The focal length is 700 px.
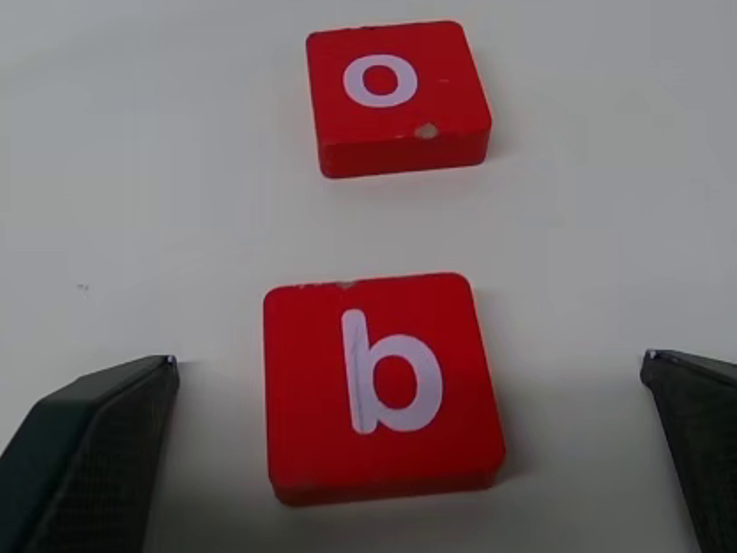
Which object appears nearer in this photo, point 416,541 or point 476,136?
point 416,541

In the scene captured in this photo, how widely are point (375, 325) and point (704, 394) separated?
0.043 meters

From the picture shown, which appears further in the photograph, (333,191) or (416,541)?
(333,191)

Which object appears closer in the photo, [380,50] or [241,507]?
[241,507]

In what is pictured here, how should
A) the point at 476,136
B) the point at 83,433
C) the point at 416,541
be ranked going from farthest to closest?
the point at 476,136, the point at 416,541, the point at 83,433

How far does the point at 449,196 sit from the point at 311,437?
0.056m

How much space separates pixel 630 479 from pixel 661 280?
0.035 metres

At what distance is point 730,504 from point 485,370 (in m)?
0.033

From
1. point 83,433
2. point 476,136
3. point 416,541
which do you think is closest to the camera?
point 83,433

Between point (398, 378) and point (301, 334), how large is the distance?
15mm

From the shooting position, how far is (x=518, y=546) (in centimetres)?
9.3

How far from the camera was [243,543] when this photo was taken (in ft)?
0.301

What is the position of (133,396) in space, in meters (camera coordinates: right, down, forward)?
(-0.028, 0.014, 0.080)

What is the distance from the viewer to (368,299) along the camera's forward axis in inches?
3.96

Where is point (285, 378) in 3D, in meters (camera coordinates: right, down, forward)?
(-0.011, 0.014, 0.094)

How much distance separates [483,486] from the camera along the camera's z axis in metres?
0.095

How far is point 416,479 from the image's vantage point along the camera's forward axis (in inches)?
3.34

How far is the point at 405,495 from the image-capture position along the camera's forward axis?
0.308ft

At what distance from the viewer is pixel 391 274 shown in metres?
0.116

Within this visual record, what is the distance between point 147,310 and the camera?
4.37 inches

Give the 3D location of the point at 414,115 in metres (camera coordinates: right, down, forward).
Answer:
(0.008, -0.028, 0.122)

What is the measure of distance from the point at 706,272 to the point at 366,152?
60mm

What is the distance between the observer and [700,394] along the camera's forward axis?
0.085 meters
